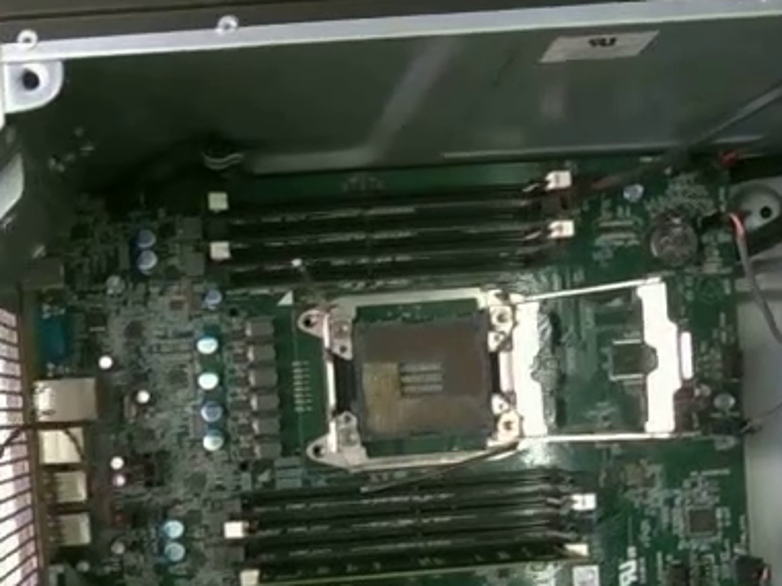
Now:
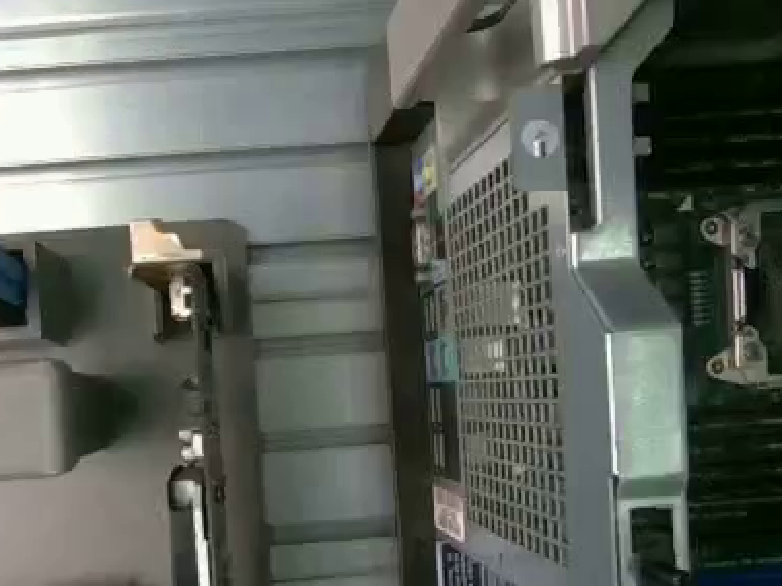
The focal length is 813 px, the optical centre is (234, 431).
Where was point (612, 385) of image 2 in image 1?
out of view
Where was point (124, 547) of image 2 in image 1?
out of view
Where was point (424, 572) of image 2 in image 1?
out of view
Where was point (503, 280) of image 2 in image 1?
out of view
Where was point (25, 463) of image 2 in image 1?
out of view
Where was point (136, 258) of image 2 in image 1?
out of view
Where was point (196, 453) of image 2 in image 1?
out of view
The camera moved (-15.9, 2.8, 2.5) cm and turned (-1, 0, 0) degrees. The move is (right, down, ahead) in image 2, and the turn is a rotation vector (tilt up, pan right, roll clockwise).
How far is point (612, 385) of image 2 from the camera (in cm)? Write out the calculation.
Match in image 1: out of view, so can't triangulate
Depth ≈ 17.5 cm
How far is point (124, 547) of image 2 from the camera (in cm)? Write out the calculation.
Match in image 1: out of view, so can't triangulate
Depth ≈ 33.8 cm
